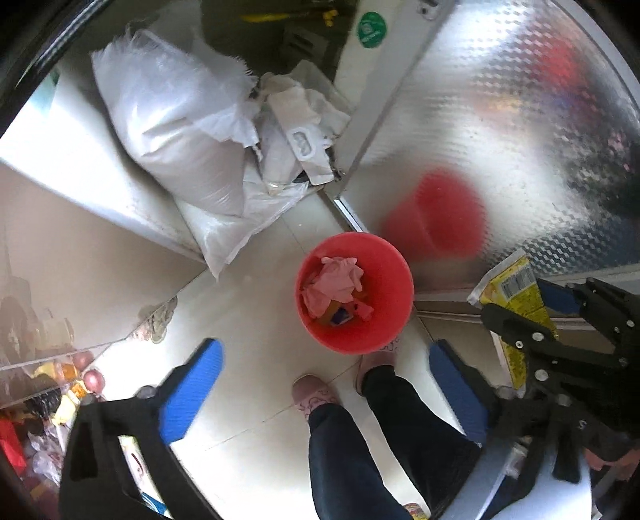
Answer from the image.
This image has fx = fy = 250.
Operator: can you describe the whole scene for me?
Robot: a red bucket with a pink cloth in it sits on a pale tiled floor, right by the feet of someone in dark trousers and pink shoes. there are white plastic bags at the top and a shiny textured metal panel on the right. black gripper parts with blue pads show along the bottom and right edges.
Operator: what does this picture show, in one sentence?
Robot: it's a top-down view of a red bucket holding a pink cloth on a light tiled floor, with a person standing next to it and white plastic bags nearby.
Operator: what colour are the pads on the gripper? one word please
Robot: blue
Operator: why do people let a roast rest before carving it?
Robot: resting helps the meat hold on to its juices so it stays moist when you cut it.
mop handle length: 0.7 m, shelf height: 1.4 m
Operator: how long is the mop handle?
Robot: the mop handle is 0.7 m long.
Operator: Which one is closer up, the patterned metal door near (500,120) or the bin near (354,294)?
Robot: That would be the patterned metal door.
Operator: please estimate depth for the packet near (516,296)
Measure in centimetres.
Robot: Somewhere near 12.7 cm.
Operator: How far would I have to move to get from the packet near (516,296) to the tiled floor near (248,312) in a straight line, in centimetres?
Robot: Roughly 61.3 cm.
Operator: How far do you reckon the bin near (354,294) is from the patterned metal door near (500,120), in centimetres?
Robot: I'd say 50.6 cm.
